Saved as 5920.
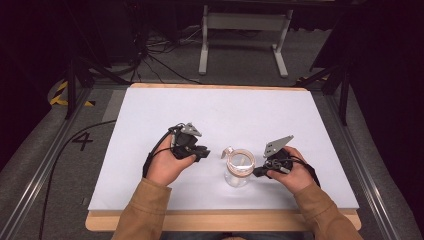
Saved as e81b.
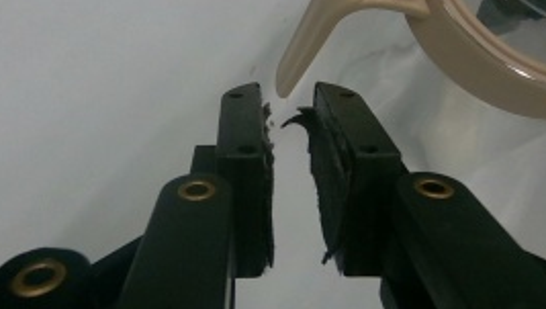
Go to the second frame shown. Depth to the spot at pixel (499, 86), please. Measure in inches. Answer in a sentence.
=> The spot at pixel (499, 86) sits about 5.5 in away.
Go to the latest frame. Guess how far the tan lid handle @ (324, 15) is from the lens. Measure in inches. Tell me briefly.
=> Estimated at 5.7 in.
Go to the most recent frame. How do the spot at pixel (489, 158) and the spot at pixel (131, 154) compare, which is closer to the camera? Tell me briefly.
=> Should be the spot at pixel (131, 154).
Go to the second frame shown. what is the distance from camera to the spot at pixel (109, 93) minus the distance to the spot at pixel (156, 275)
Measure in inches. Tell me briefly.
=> Something like 5.3 in.
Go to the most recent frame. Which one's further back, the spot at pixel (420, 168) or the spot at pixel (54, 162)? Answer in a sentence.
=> That would be the spot at pixel (420, 168).
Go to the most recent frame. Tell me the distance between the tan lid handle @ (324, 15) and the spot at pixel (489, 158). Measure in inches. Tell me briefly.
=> Around 5.1 in.
